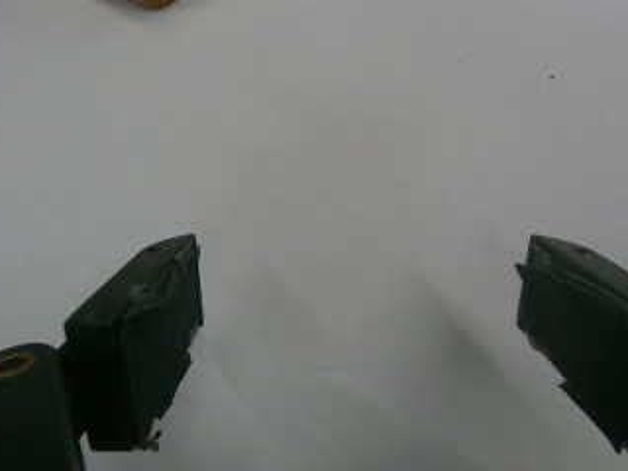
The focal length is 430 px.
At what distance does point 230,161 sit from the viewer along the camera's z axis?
137mm

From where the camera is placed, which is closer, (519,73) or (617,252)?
(617,252)

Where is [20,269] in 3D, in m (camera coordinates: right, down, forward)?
(-0.080, 0.009, 0.117)

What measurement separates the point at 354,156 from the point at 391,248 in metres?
0.035

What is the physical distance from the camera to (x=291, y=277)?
0.121 metres

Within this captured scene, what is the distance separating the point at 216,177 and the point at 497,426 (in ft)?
0.347

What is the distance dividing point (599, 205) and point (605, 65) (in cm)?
7.3

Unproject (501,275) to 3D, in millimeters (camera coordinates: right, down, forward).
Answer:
(56, 12, 127)

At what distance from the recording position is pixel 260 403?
0.106m

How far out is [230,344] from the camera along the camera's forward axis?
0.367ft

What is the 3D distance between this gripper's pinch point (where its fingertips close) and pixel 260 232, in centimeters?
3.2

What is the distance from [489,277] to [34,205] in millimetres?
136

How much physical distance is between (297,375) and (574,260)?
0.226 ft

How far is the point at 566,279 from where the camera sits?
0.251 ft

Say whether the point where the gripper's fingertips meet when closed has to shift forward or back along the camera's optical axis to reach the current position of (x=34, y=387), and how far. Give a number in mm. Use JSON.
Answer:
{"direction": "back", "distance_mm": 57}

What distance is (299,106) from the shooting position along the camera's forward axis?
0.489 feet

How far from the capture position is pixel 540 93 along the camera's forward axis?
6.40 inches

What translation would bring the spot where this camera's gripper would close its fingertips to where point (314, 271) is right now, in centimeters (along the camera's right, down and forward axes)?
(-1.1, 0.4, 1.0)

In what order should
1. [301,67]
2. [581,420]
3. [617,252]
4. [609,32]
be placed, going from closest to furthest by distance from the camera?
[581,420]
[617,252]
[301,67]
[609,32]

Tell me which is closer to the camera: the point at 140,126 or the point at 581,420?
the point at 581,420

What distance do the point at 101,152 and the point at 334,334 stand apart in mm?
92

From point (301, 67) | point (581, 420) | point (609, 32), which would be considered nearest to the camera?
point (581, 420)

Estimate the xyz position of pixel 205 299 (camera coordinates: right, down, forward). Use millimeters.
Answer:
(-30, 17, 117)

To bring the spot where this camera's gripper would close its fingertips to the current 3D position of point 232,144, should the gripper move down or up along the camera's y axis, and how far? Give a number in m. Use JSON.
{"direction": "up", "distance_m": 0.036}

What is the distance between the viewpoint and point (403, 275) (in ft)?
0.407

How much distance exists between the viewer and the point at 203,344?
111 millimetres
